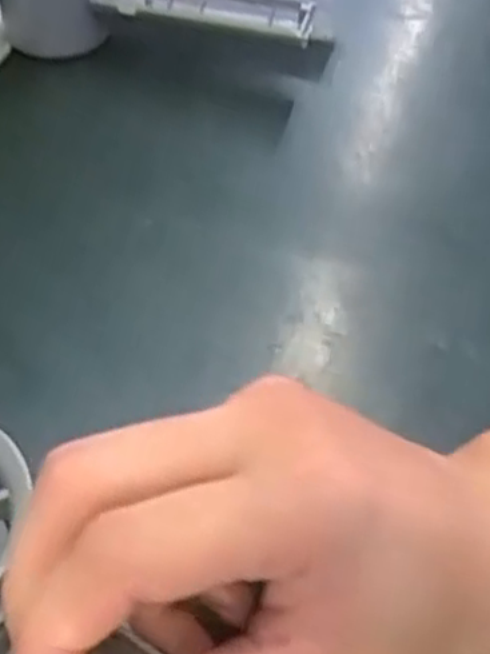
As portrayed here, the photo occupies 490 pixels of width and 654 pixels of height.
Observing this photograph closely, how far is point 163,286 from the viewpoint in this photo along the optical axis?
0.329 metres

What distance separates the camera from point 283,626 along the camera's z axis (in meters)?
0.191

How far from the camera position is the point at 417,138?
40.0cm

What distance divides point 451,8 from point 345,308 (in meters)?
0.221

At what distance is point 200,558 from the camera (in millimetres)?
170

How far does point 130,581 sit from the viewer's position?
6.61 inches

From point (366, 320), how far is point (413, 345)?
1.9 centimetres

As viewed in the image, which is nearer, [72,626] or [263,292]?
[72,626]

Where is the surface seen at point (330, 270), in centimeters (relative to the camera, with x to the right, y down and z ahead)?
(3.2, -2.2, 33.5)

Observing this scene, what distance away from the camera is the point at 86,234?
0.338 m

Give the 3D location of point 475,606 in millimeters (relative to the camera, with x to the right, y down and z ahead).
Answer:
(49, 60, 199)

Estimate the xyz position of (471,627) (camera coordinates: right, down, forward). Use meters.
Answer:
(0.049, 0.065, 0.199)

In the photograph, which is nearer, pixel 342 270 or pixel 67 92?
pixel 342 270

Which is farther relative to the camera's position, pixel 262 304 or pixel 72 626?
pixel 262 304

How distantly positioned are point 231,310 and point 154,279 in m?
0.032

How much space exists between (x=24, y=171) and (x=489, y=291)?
19.3 centimetres

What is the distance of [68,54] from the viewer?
42.4 centimetres

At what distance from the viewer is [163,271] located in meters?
0.331

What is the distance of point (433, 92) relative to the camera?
0.421 metres

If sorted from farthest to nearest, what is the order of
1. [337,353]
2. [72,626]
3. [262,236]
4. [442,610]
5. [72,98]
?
[72,98] → [262,236] → [337,353] → [442,610] → [72,626]

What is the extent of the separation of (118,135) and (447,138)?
15.1 cm

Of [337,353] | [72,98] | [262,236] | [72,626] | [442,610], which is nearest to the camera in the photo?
[72,626]

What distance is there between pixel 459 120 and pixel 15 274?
0.720 ft
